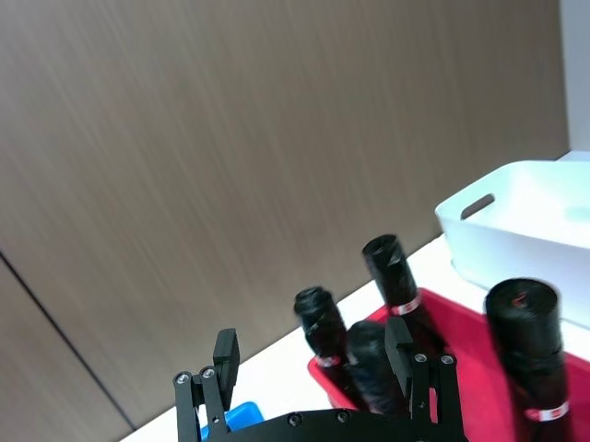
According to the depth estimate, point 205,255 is 0.494 metres from the camera.
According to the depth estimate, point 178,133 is 0.452 metres from the camera.
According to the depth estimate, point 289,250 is 0.549 metres from the camera.
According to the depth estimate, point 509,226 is 0.589 metres from the camera.
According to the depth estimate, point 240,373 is 0.528 metres from the camera.
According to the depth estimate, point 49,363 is 0.432 metres from the camera.
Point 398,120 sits 0.590 metres from the camera.
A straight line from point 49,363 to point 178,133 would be 0.319 metres long.
